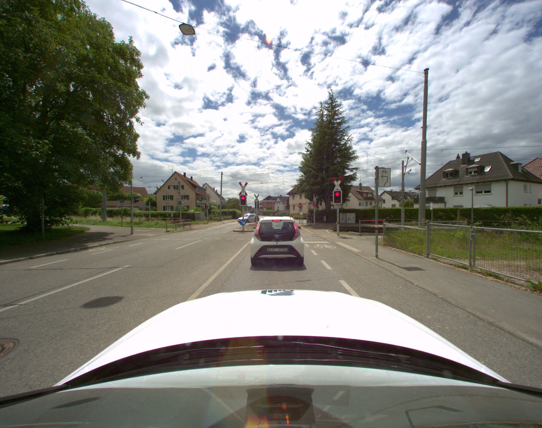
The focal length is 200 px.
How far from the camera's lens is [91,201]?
16110 millimetres

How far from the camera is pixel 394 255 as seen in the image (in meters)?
7.11

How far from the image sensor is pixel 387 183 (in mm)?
6875

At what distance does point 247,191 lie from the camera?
18380 mm

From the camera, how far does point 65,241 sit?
11.2 metres

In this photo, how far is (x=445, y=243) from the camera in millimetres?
7989

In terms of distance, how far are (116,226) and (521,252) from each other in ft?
99.1

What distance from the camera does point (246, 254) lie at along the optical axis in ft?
25.4

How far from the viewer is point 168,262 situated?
6.54m

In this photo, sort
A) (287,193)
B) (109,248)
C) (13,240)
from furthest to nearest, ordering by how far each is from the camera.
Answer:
1. (287,193)
2. (13,240)
3. (109,248)

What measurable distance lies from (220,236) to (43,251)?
8143 mm

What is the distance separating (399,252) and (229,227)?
19015 millimetres

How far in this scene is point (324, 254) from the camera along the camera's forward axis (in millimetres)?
7595

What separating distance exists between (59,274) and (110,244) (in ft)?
21.3

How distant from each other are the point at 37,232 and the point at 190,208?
4281cm

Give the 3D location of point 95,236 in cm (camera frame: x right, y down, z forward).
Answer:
(-1191, 156, 1344)

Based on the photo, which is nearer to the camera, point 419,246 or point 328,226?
point 419,246

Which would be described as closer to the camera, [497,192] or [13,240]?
[13,240]

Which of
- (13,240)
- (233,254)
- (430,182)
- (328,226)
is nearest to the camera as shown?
(233,254)

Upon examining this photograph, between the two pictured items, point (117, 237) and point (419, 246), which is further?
point (117, 237)

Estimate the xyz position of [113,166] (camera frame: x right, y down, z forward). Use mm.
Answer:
(-13691, -3843, 17207)

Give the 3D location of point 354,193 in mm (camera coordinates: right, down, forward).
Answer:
(23608, -5705, 59744)

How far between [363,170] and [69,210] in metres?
23.1
